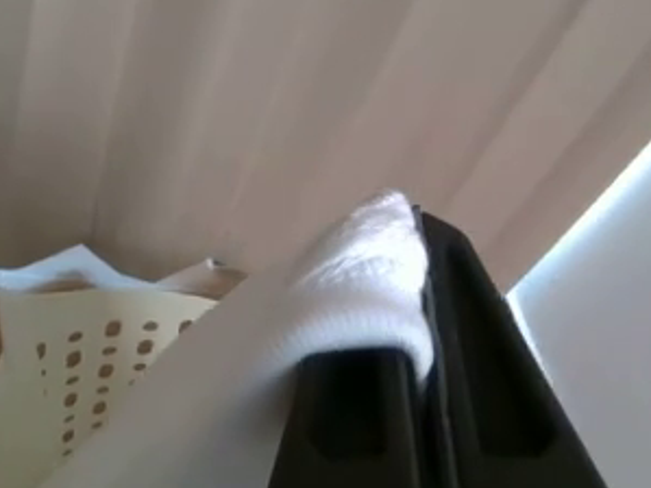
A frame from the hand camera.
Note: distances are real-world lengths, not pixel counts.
- Please determine how far apart point column 647, row 456 and point column 443, row 188 are.
- ~0.465 m
- Say the depth of point column 517, row 286.
- ~1.221 m
- distance from camera to point column 443, row 188?
- ~1.018 m
- How far back from the lens is point column 591, row 155?
- ~1.004 m
- How far off is point column 57, row 179 from whoever took this picture?
- ~0.910 m
